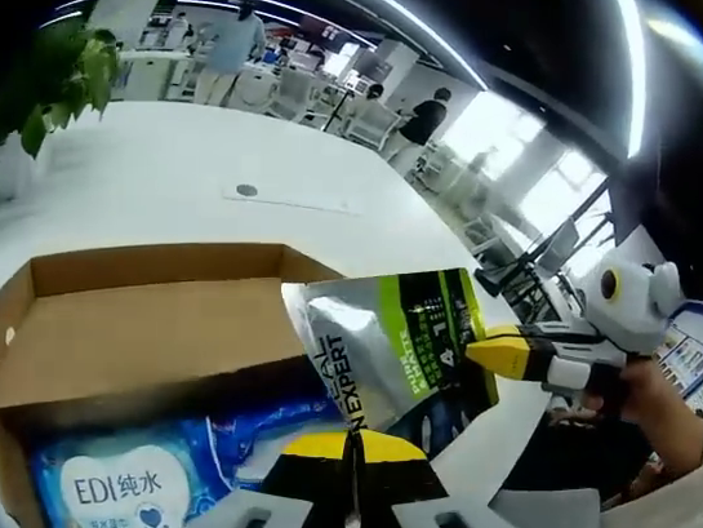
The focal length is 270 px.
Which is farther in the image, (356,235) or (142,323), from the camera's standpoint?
(356,235)

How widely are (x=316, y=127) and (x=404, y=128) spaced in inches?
49.31

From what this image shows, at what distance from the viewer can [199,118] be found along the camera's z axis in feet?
1.991

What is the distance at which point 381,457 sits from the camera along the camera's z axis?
0.240 feet

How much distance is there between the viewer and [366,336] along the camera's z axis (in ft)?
0.446

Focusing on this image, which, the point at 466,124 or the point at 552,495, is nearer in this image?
the point at 552,495

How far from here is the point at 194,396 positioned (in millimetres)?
133

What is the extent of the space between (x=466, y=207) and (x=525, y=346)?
4739 millimetres

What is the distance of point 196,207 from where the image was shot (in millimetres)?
355

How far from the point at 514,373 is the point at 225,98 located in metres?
3.013

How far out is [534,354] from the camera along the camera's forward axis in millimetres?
146

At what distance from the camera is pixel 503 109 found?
379.1 cm

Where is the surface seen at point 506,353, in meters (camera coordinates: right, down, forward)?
(0.107, 0.058, 0.158)

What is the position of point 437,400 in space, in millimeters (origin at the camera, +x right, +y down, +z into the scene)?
(56, 87, 153)

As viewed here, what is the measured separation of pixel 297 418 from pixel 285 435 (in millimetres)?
20

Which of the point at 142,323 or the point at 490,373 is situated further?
the point at 490,373

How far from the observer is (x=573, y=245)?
0.901 m

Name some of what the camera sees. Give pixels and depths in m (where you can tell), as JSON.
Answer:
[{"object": "blue wipes pack", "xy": [124, 497]}, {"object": "open cardboard shoe box", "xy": [137, 316], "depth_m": 0.162}]
